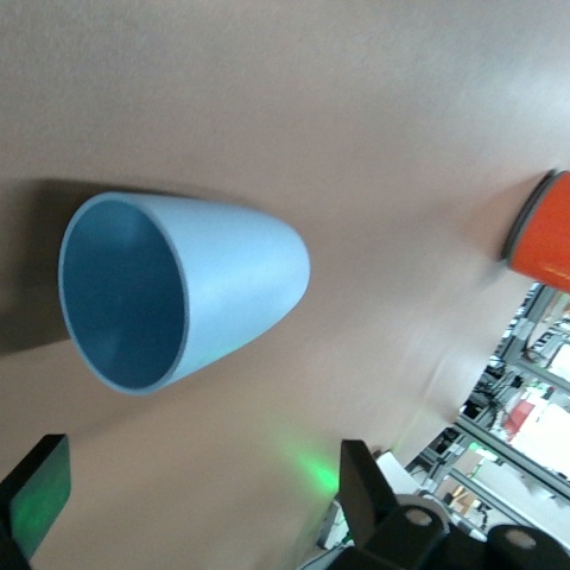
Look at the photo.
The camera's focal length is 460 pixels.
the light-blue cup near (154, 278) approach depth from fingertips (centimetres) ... 7.1
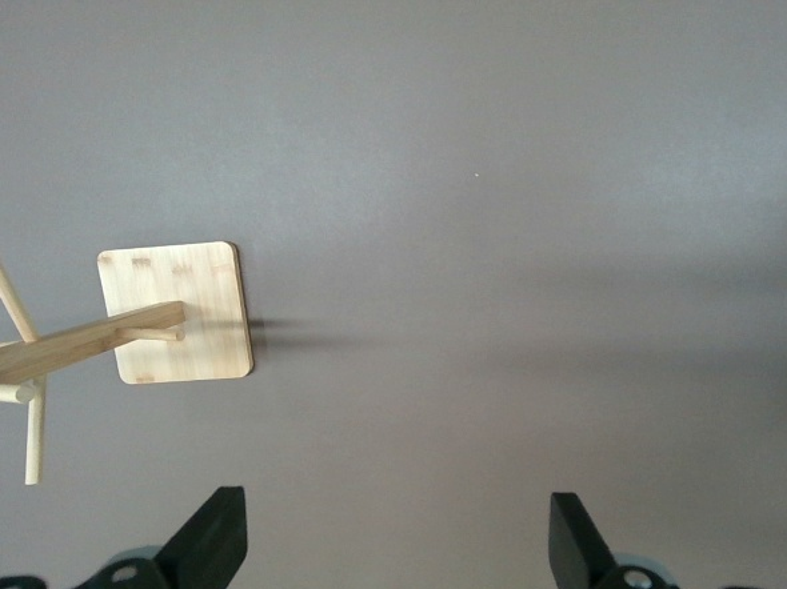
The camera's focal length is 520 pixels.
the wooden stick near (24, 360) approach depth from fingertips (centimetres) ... 20.4
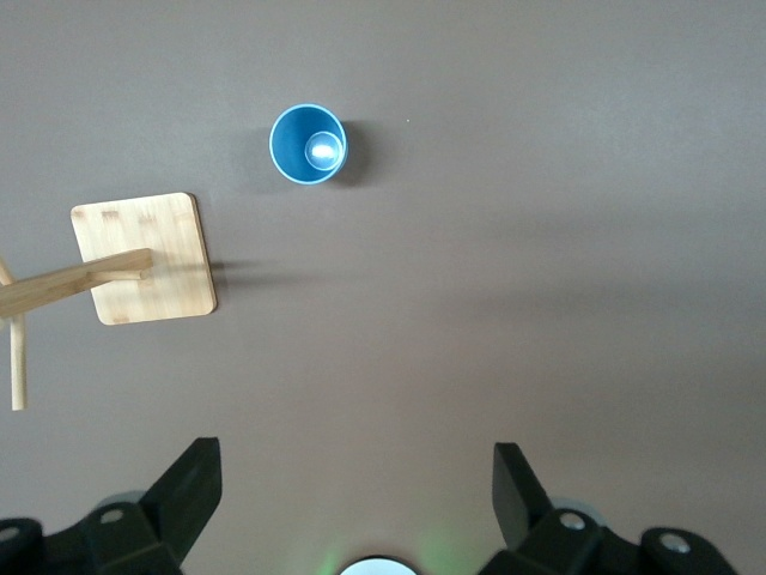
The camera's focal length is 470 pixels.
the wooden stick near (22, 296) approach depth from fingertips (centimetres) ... 22.5
